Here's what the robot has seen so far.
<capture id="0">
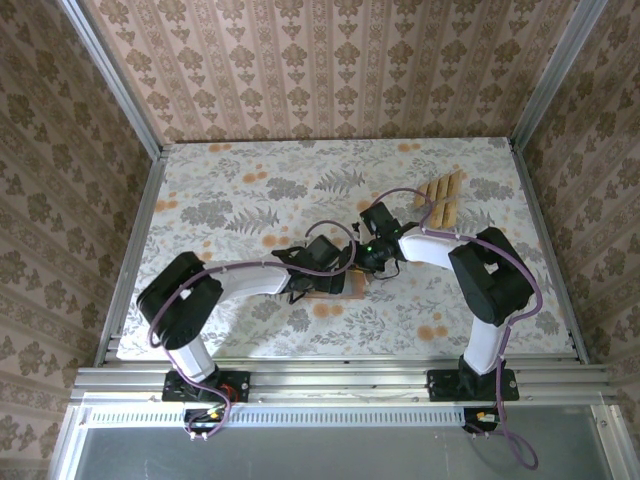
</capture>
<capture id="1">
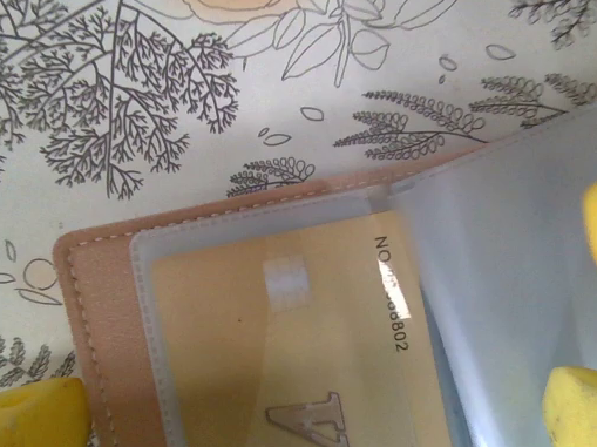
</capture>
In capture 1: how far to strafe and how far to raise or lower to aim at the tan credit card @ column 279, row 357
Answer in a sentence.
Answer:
0.8cm to the left and 0.5cm up should do it.
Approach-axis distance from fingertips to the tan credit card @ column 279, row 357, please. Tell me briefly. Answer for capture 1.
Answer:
About 0.6cm along the axis.
